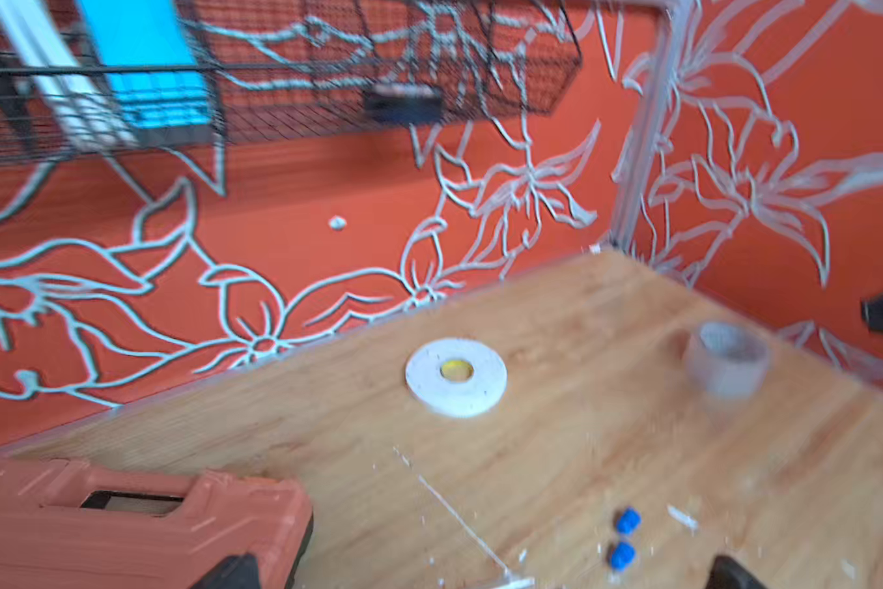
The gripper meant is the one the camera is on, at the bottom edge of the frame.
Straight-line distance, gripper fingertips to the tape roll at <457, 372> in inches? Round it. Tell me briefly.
That's about 17 inches.

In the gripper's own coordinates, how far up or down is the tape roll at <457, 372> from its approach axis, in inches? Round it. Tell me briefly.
It's 8 inches down.

